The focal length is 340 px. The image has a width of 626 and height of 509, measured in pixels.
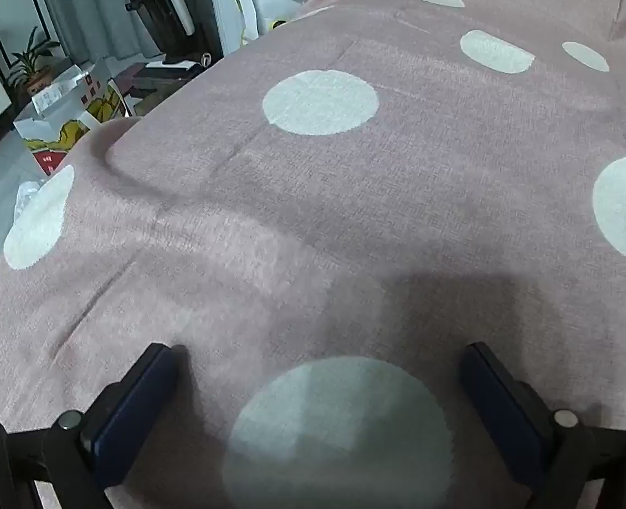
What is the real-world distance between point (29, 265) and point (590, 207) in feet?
0.937

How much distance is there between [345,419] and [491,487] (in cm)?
5.3

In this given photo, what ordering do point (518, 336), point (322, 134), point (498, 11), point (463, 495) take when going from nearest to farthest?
point (463, 495) → point (518, 336) → point (322, 134) → point (498, 11)

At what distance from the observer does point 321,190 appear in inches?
5.53

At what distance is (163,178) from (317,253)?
0.087 meters

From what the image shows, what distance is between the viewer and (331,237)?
4.94 inches

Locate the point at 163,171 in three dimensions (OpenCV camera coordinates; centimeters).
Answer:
(-7.5, -4.1, 15.5)

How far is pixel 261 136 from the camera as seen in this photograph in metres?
0.164

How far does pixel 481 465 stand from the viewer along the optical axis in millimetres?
81

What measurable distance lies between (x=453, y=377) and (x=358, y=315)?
3.8cm

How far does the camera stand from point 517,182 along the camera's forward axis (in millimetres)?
140

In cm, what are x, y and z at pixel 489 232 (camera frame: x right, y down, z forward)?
(7.2, -0.9, 12.6)

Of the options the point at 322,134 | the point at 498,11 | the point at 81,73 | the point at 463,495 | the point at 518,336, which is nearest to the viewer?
the point at 463,495

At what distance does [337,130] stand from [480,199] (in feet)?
0.255

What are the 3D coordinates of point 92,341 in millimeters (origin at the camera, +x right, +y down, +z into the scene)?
(-84, 33, 107)

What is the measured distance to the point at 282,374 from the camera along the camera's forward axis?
0.101 meters

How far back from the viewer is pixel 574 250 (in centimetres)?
11.7

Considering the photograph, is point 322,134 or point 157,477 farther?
point 322,134

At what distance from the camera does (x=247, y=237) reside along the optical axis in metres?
0.124

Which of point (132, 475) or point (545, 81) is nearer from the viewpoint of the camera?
point (132, 475)

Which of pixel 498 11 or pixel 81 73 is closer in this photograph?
pixel 498 11

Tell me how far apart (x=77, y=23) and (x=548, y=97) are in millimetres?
1983

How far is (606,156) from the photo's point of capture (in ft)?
0.435
